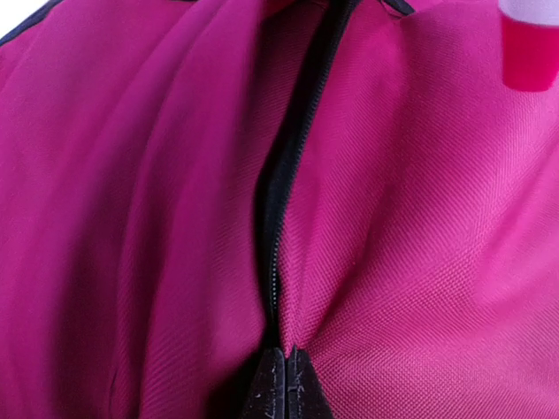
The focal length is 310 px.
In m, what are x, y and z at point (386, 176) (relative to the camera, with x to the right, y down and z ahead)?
(0.036, -0.011, 0.101)

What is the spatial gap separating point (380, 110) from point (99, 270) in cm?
11.6

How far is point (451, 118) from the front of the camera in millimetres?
96

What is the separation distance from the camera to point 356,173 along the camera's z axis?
4.08 inches

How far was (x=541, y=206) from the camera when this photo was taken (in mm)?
104

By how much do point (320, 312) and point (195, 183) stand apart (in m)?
0.054

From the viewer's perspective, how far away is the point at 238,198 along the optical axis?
0.307 ft

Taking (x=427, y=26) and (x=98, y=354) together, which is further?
(x=427, y=26)

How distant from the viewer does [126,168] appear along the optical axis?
4.08 inches

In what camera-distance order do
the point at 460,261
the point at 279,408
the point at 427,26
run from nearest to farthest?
1. the point at 279,408
2. the point at 460,261
3. the point at 427,26

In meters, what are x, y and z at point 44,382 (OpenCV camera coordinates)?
(-0.078, 0.057, 0.072)

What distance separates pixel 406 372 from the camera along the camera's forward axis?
87mm

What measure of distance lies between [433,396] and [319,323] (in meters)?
0.049

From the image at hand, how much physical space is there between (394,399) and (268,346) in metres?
0.045

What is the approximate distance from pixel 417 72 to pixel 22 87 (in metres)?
0.176

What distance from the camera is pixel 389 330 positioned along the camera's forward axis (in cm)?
8.9

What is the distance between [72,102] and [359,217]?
0.428 ft

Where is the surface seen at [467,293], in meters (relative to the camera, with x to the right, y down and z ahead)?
(0.064, 0.029, 0.091)

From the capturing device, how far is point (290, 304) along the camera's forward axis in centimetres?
8.6

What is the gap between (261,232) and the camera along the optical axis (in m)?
0.094

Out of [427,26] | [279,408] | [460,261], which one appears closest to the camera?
[279,408]

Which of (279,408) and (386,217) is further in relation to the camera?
(386,217)

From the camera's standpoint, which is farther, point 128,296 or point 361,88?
point 361,88
